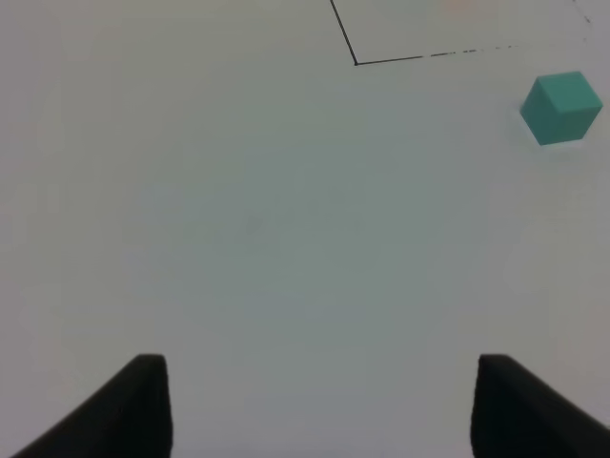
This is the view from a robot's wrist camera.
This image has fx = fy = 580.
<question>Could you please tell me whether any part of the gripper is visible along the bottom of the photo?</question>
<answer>Yes, two dark parts are.</answer>
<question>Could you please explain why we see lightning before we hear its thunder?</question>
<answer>Light travels much faster than sound, so the flash reaches us first.</answer>
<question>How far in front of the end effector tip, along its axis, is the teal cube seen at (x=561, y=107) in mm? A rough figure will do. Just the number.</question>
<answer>360</answer>
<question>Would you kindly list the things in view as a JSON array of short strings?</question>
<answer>["teal cube", "pale surface", "thin black lines", "faint pinkish patch", "two dark gripper fingers"]</answer>
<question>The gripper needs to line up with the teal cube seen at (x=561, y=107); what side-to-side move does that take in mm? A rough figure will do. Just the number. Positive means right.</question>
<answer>198</answer>
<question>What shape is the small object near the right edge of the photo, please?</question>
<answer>It is shaped like a cube.</answer>
